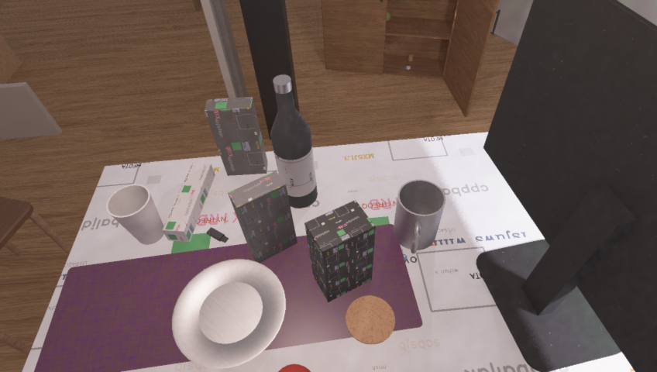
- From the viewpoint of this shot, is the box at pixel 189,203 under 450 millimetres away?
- No.
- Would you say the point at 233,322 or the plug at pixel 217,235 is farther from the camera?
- The plug at pixel 217,235.
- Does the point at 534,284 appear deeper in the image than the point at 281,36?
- No.
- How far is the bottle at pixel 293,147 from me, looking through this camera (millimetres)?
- Roughly 721 millimetres.
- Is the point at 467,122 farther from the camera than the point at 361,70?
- No.
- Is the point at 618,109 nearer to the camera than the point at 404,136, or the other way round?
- The point at 618,109.
